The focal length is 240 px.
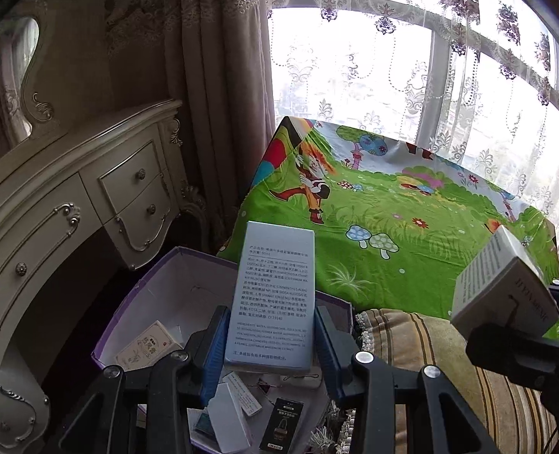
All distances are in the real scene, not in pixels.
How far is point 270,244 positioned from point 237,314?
4.5 centimetres

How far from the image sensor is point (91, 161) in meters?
0.36

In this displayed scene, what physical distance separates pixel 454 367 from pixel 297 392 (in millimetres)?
230

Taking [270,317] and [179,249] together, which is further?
[179,249]

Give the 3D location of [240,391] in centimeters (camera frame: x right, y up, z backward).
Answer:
(-5.2, -22.9, -26.9)

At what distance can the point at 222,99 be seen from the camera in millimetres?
600

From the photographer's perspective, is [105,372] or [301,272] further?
[301,272]

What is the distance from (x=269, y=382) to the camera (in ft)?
0.97

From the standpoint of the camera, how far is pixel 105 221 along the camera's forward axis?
44.5 centimetres

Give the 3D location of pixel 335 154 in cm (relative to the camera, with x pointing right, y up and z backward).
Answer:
(16.6, 21.8, -66.6)

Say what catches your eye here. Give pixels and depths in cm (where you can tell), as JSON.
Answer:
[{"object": "cream carved dresser", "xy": [63, 211]}, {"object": "tall pale-blue carton", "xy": [272, 295], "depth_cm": 11.5}, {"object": "open purple storage box", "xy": [159, 275], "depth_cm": 35.1}]

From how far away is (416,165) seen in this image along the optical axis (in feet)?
2.19

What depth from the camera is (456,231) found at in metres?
0.44

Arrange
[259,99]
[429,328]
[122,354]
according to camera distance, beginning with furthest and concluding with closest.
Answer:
[259,99] > [122,354] > [429,328]

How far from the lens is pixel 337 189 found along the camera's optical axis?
535mm

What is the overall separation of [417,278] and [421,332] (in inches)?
5.95

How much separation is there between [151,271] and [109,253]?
0.26 metres

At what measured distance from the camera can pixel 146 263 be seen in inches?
23.38
